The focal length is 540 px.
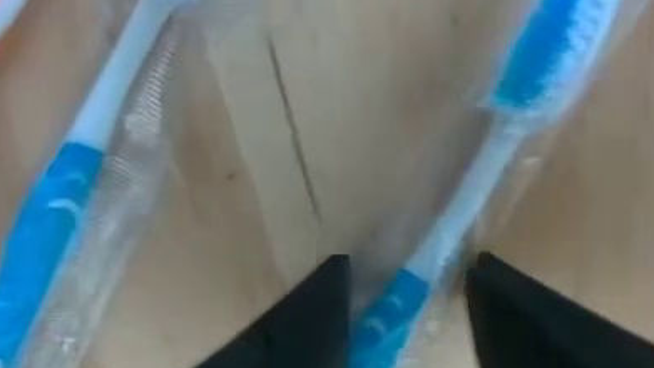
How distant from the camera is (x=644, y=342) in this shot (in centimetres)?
6.6

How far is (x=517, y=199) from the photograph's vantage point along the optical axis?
9.0cm

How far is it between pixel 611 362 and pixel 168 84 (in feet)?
0.26

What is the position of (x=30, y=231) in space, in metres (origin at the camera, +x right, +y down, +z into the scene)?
(-0.052, 0.008, 0.100)

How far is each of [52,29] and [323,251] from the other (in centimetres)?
6.0

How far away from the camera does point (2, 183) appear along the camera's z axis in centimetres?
10.2

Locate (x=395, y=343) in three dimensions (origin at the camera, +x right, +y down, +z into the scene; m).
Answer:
(0.012, 0.028, 0.095)

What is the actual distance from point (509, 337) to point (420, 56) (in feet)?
0.15

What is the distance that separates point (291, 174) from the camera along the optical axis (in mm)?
94

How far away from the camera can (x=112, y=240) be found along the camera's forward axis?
0.331 ft

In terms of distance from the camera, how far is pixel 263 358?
2.56 inches

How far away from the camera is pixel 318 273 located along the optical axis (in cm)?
9.3

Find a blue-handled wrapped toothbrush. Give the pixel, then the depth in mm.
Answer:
[507,144], 87 mm

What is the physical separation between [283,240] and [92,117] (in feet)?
0.13

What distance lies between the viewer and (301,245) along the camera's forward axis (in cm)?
9.6
